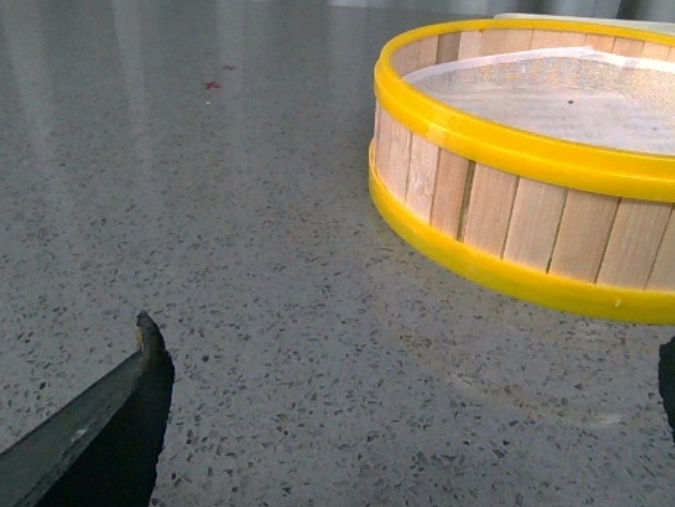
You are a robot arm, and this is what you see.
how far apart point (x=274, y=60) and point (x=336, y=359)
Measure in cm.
38.3
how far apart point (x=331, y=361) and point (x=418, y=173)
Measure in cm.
9.0
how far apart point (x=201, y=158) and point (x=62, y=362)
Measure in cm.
16.7
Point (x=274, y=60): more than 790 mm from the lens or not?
no
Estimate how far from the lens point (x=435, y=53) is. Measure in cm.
34.7
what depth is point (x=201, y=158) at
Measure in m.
0.336
